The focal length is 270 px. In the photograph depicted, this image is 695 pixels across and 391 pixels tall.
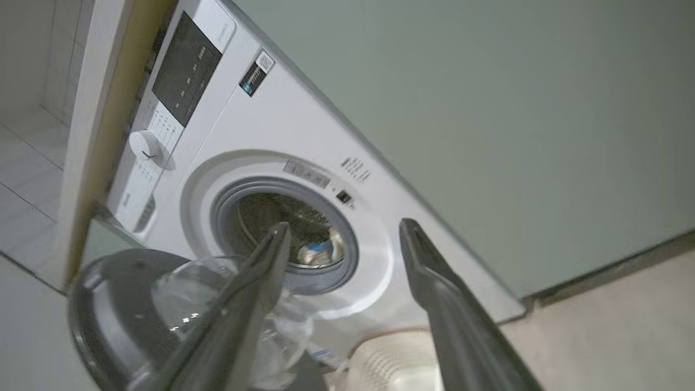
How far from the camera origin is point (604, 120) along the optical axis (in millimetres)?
318

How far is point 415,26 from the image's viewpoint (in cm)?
30.3

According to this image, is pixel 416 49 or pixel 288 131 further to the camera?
pixel 288 131

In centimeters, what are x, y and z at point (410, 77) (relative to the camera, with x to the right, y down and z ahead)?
(8.1, -14.8, 33.2)

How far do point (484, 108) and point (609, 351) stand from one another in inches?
18.56

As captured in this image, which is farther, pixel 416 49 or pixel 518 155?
pixel 518 155

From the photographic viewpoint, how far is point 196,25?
1.188ft

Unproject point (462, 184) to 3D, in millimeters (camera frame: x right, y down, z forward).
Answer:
(175, -15, 398)

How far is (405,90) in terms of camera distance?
34.1 cm

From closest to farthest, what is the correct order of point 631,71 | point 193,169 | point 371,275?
1. point 631,71
2. point 193,169
3. point 371,275

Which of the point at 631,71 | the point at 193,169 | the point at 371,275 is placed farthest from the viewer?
the point at 371,275

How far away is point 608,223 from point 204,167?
67.6 cm

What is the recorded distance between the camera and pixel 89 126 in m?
0.429

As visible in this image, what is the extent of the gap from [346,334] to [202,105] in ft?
2.027

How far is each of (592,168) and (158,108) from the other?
679 millimetres

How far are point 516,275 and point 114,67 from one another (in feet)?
2.435

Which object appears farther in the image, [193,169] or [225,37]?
[193,169]

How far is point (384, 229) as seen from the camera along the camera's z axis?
472 millimetres

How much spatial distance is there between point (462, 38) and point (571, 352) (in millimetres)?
567

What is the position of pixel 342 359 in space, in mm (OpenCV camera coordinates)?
(-12, 485, 775)

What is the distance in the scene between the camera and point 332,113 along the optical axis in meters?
0.373

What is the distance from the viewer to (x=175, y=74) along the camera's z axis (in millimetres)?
408

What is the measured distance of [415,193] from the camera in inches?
16.60
